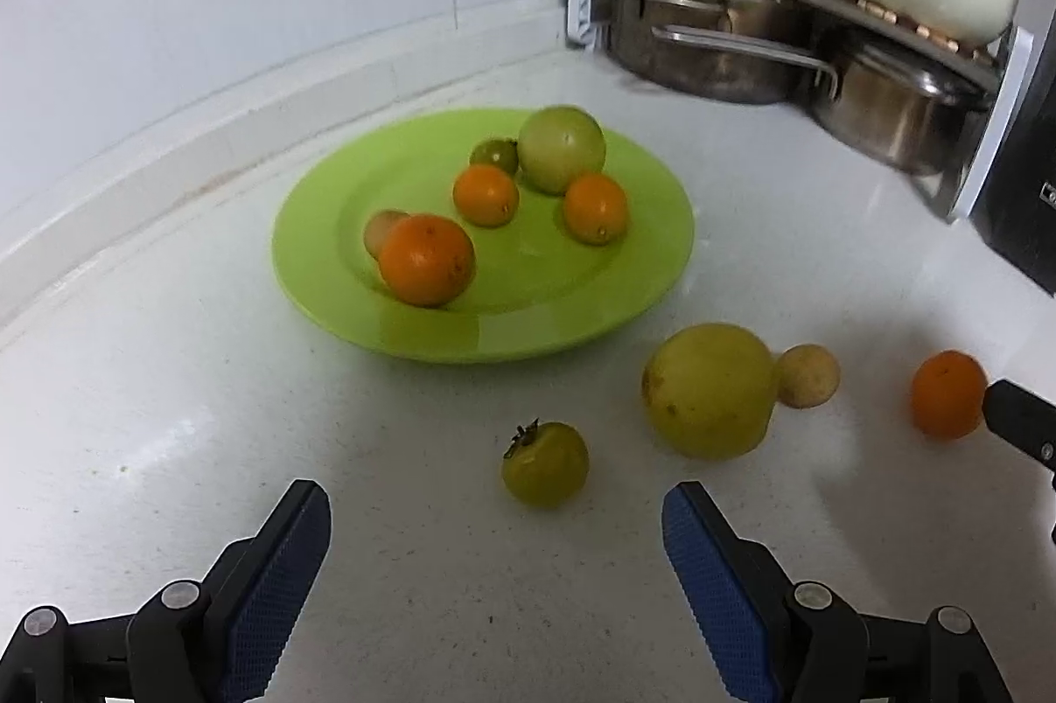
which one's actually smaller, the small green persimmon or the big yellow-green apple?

The small green persimmon

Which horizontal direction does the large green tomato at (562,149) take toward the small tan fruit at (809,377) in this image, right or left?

Right

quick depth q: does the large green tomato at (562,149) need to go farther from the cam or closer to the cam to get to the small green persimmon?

Closer

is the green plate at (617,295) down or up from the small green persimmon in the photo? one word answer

Up

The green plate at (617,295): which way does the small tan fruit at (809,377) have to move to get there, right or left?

Left

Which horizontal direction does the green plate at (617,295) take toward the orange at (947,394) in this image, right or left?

Right

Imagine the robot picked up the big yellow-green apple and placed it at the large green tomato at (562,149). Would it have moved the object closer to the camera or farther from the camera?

Farther

